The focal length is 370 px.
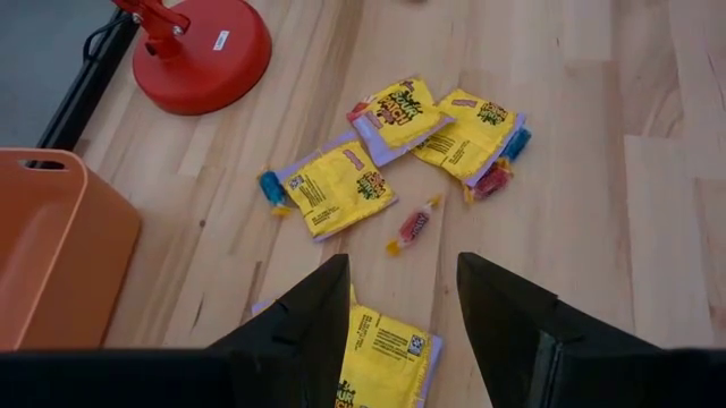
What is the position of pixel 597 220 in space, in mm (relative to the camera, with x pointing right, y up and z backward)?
(179, -10, -282)

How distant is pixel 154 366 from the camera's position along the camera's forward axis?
0.04 meters

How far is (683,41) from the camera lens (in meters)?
0.33

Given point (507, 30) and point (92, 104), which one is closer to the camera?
point (507, 30)

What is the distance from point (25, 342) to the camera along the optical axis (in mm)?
228

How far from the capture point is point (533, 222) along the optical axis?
288 mm

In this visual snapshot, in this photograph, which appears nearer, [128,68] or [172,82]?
[172,82]

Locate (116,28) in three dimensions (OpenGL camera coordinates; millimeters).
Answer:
(-287, 205, -418)

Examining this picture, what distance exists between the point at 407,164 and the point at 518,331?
0.850 ft

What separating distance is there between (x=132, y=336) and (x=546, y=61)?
438 millimetres

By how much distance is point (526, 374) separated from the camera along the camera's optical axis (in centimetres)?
6.8

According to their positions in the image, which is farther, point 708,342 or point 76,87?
point 76,87

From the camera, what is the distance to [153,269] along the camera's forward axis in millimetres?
318

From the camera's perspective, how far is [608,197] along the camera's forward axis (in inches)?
11.32

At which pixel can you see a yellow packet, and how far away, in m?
[380, 357], 0.256 m

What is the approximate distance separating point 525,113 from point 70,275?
38.1 cm

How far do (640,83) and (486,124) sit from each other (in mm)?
147

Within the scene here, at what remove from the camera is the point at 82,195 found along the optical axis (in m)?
0.26
